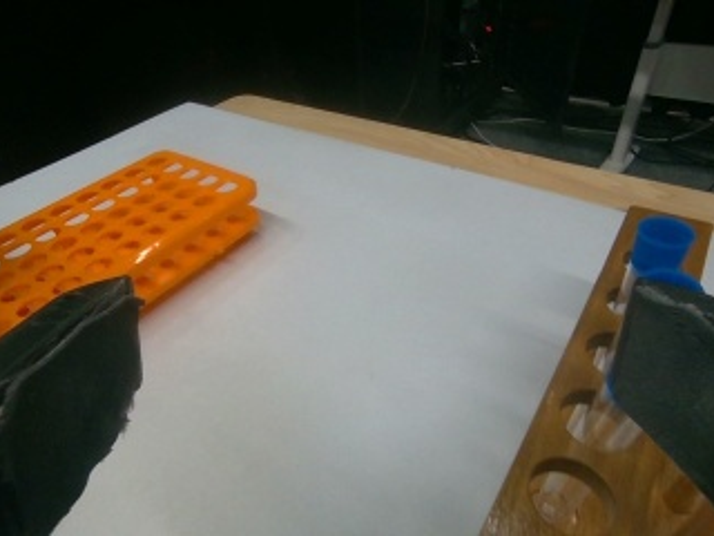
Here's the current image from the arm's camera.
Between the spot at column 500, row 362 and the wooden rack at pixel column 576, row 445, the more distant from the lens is the spot at column 500, row 362.
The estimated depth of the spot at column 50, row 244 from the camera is 319 millimeters.
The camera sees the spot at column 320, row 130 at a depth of 596 millimeters.
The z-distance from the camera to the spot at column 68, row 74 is 1058 millimeters.
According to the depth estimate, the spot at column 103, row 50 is 1122 millimeters from the camera.
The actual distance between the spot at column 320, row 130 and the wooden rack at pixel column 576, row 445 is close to 510 millimeters.
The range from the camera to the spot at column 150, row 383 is 285 millimeters.
